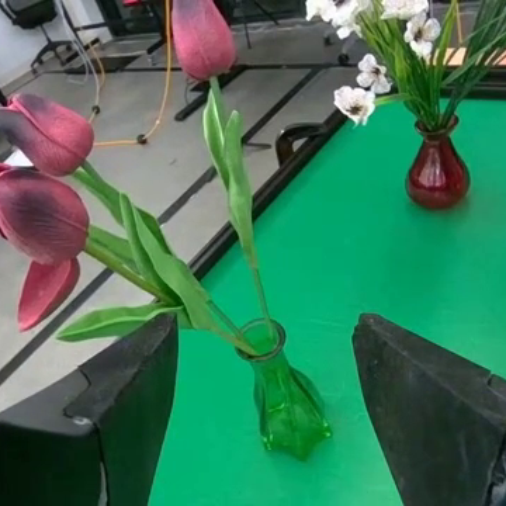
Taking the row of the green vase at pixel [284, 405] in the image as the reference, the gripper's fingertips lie above it.
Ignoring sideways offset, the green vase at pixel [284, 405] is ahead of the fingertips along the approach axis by 7 in.
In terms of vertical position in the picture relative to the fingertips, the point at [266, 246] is further up.
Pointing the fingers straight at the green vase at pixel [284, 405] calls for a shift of 2 in to the right and 7 in down.
